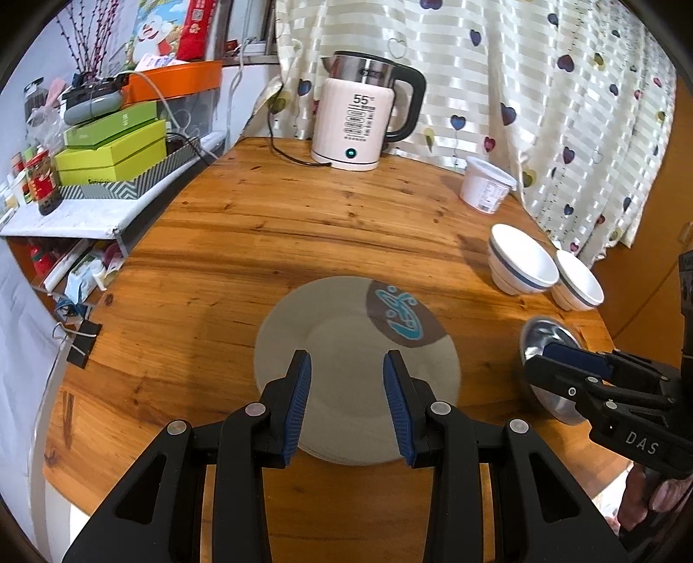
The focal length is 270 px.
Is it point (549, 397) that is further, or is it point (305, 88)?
point (305, 88)

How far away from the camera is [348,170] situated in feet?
1.572

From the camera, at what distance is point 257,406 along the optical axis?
7.9 cm

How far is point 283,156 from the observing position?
48.7 centimetres

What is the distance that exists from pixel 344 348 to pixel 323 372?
0.084 feet

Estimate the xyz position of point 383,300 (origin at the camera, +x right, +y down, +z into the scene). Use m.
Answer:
(0.033, 0.009, 0.223)

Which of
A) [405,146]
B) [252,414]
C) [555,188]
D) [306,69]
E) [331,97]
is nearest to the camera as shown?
[252,414]

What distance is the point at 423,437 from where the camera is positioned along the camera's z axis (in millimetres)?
68

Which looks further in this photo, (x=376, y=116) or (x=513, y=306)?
(x=376, y=116)

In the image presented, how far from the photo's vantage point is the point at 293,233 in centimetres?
31.3

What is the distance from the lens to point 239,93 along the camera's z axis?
21.08 inches

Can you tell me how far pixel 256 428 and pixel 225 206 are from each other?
33.8 centimetres

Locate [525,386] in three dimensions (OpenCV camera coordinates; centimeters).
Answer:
(18.9, 10.1, 21.9)

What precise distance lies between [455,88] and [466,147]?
0.587 feet

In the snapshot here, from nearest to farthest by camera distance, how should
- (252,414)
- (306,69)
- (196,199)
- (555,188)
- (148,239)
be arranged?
1. (252,414)
2. (148,239)
3. (196,199)
4. (306,69)
5. (555,188)

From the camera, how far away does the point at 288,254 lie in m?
0.287

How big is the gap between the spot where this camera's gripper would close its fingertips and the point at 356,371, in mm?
65

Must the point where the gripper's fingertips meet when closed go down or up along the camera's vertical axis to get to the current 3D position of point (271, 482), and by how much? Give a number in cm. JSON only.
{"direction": "down", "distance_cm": 9.3}

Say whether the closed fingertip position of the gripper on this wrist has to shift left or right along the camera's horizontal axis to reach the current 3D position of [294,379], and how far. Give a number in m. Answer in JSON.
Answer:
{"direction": "left", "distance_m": 0.019}

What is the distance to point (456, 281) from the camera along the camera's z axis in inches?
12.13

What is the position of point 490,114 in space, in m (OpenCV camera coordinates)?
(0.407, -0.490, 0.535)

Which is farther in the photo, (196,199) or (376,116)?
(376,116)

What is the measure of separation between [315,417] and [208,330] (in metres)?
0.120

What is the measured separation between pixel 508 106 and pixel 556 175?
379mm

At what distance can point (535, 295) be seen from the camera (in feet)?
1.070

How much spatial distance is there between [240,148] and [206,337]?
0.477m

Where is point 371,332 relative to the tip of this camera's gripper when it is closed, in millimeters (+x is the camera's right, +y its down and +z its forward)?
(22, -1, 78)
